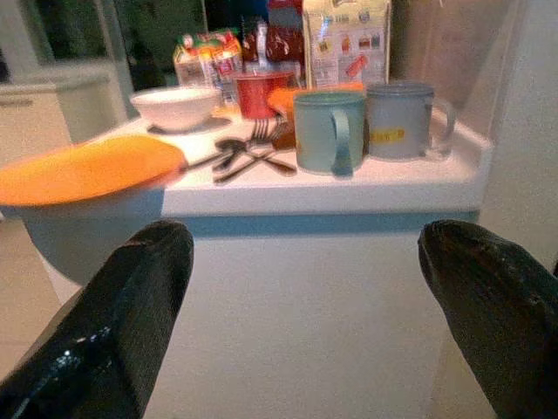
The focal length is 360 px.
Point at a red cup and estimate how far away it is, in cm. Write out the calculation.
Pixel: (255, 87)
Opposite edges: (263, 72), (265, 118)
Span in the image = √((265 - 263)² + (118 - 72)²) = 46 px
Physical span ≈ 8.1 cm
Distance from the camera = focal length × physical span / span in the image = 360 × 8.1 / 46 = 63.4 cm
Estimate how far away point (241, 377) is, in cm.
54.4
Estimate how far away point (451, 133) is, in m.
0.411
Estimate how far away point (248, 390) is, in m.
0.557
